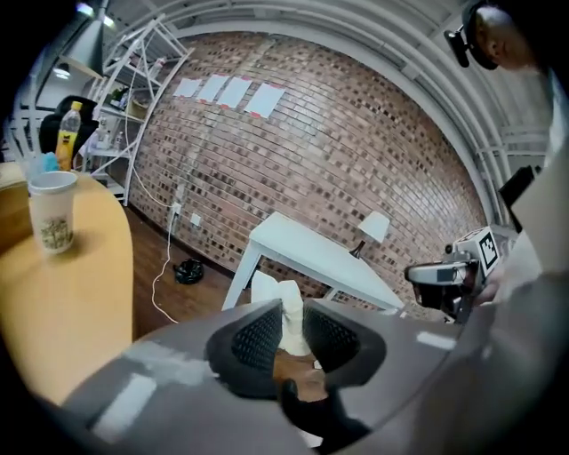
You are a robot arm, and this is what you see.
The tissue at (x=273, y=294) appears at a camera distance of 13 cm.
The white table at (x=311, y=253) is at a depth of 54 cm.
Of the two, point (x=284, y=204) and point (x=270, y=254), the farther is point (x=284, y=204).
